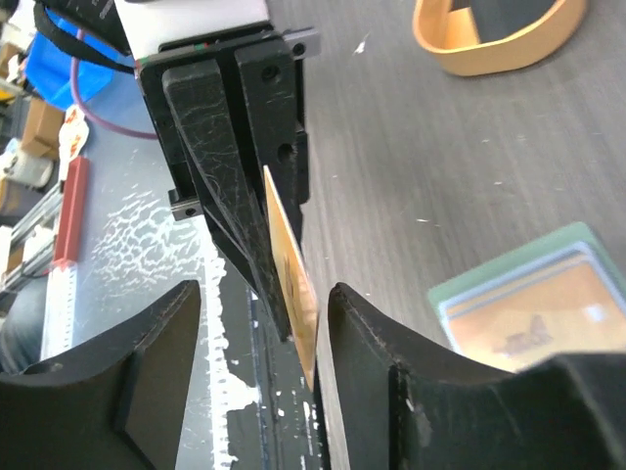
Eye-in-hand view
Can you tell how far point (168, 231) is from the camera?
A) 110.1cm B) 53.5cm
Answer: B
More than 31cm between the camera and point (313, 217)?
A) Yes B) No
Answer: A
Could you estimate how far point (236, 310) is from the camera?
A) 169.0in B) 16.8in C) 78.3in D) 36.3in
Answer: B
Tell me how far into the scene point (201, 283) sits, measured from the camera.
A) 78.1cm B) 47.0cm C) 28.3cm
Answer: B
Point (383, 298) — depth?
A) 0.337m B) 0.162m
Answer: A
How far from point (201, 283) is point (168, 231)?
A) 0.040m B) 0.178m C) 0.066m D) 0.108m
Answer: D
